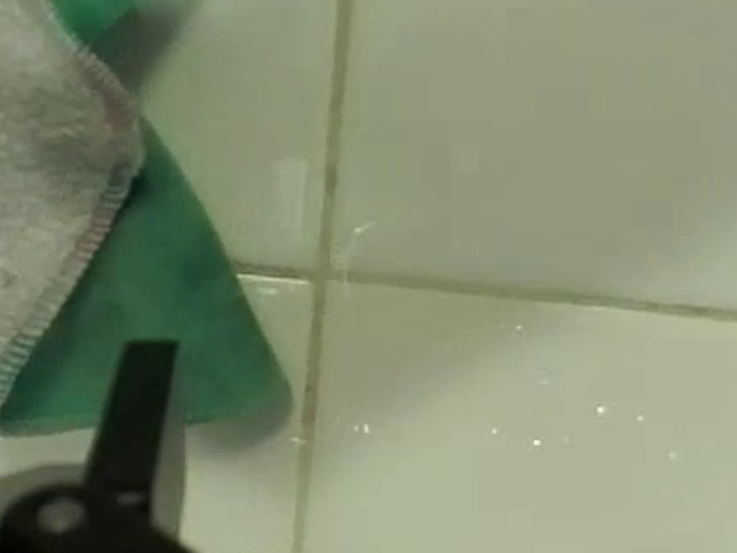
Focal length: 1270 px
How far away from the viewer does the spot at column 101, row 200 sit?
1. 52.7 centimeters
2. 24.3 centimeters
2. 24.3 centimeters
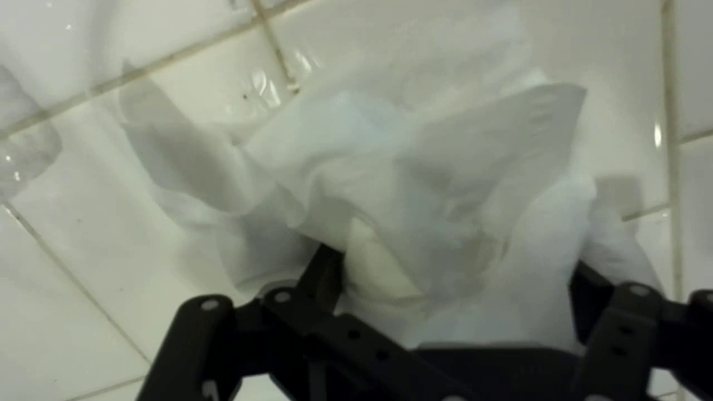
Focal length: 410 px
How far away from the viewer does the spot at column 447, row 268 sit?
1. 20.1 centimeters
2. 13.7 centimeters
2. 13.7 centimeters
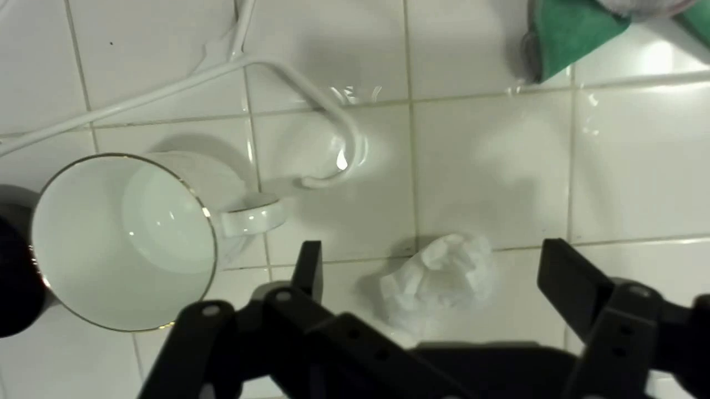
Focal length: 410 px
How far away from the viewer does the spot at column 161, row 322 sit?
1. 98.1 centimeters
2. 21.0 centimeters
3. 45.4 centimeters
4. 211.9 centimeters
2. 21.0 centimeters
